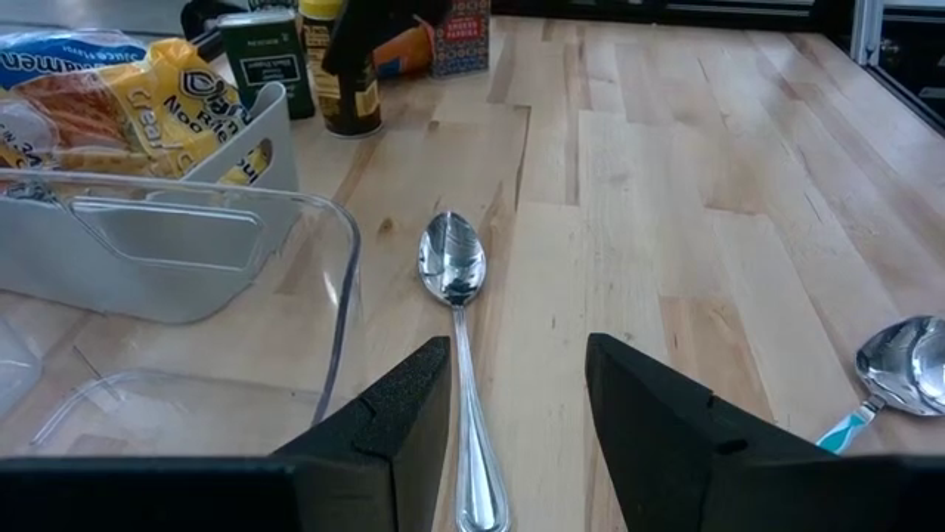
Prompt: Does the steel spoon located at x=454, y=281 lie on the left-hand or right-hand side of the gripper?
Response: Left.

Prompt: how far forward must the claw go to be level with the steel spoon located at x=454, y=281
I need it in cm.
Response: 14.9 cm.

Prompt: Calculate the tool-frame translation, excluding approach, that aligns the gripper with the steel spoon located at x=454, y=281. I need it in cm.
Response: 2.3 cm left, then 4.0 cm down.

